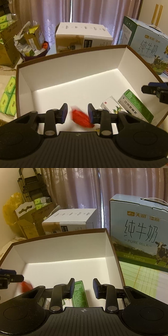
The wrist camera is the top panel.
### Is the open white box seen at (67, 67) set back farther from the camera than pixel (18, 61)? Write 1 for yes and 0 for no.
0

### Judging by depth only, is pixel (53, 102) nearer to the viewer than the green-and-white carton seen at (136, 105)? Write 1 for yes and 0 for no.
0

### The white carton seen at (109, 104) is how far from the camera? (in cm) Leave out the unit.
25.0

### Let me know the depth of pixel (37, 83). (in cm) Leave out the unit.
25.4

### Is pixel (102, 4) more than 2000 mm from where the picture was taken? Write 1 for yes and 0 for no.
0

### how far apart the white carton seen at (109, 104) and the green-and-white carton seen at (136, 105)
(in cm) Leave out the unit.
7.5

